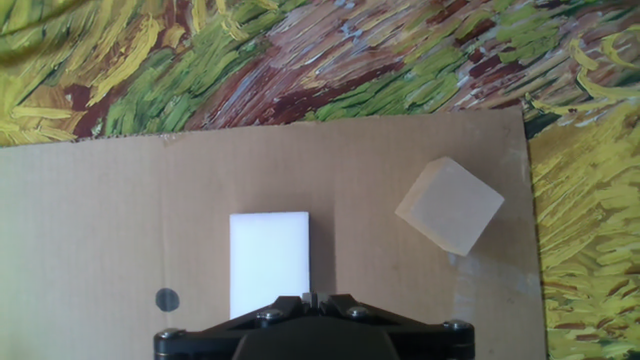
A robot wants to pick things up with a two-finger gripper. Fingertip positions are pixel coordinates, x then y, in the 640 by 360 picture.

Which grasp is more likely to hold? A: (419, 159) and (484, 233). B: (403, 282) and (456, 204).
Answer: A

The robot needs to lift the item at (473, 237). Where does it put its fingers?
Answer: [[421, 244], [468, 168]]

